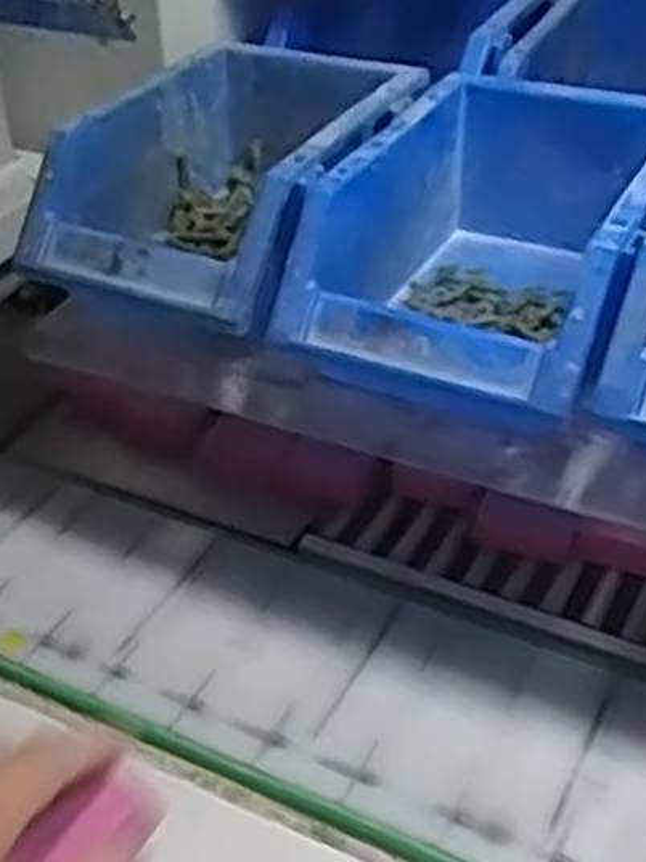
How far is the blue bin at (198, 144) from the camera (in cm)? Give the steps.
Opposite edges: (16, 266), (427, 74)
Real size ≈ 21.2 cm
Size in pixels = √((427 − 16)² + (266 − 74)²) = 454 px
Focal length ≈ 1190 px
Depth = focal length × real size / size in pixels = 1190 × 21.2 / 454 = 55.6 cm
